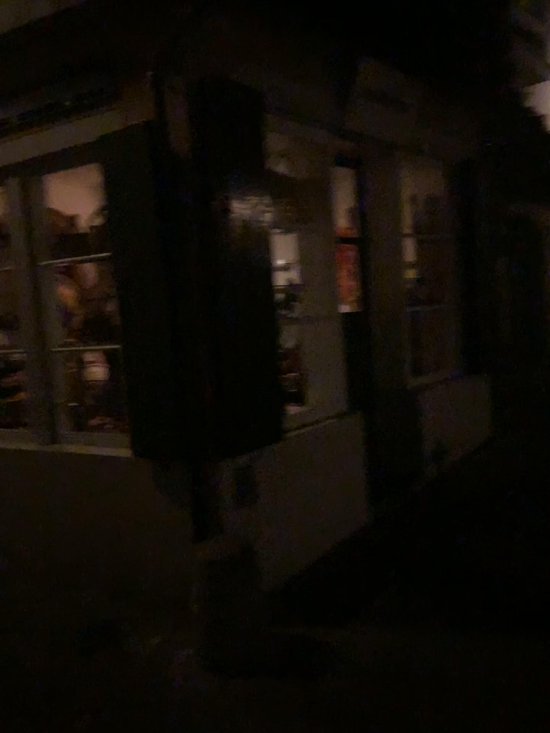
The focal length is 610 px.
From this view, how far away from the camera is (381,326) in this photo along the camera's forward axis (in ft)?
14.8

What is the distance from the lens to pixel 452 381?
187 inches

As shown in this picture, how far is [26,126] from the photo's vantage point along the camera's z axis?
10.2 ft

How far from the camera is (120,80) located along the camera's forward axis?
9.43ft

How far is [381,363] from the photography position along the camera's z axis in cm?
452

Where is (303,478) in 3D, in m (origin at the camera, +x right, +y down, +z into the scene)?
(0.18, 0.71, 3.63)

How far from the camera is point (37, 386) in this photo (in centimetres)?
353

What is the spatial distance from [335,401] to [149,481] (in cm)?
150

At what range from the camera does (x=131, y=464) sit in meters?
3.17

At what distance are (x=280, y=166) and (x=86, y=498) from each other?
2305 millimetres

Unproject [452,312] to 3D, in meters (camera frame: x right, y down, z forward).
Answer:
(1.42, -0.37, 4.86)

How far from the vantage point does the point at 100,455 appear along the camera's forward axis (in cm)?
321

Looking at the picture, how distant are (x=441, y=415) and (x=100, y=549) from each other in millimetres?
2640

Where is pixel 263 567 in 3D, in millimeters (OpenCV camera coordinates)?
(-52, 1061, 3111)

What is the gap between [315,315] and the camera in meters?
4.09
